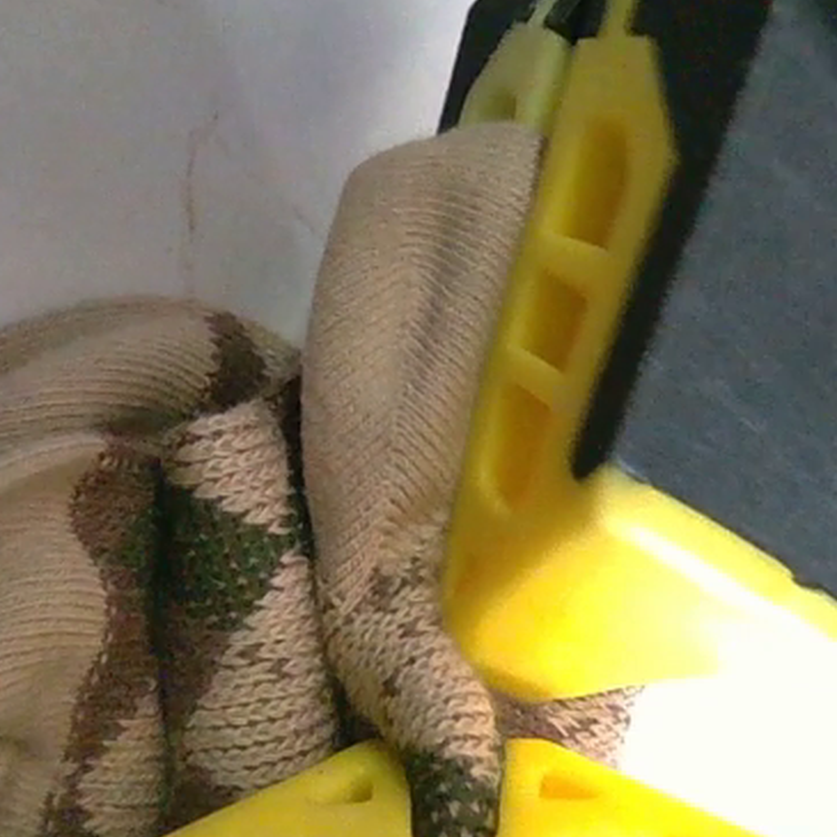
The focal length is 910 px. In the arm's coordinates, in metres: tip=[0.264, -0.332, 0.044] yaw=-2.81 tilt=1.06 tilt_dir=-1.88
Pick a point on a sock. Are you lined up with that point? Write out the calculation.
Sock: pixel (53, 597)
Going straight down, the gripper lands at: (286, 789)
Error right in the picture ~ -0.038 m
Error up in the picture ~ 0.017 m
Picture right, in the arm's axes = (cos(yaw), sin(yaw)) = (cos(-2.81), sin(-2.81)) = (-0.946, -0.326)
Picture up, in the arm's axes = (-sin(yaw), cos(yaw)) = (0.326, -0.946)
Move = error right * picture right + error up * picture up = -0.038 * (-0.946, -0.326) + 0.017 * (0.326, -0.946) = (0.041, -0.004) m
New position = tip + move = (0.264, -0.332) + (0.041, -0.004) = (0.305, -0.336) m
Distance to move = sqrt(0.041**2 + (-0.004)**2) = 0.041 m
Lined up (within 0.02 m)? 0.041 >= 0.02, so no
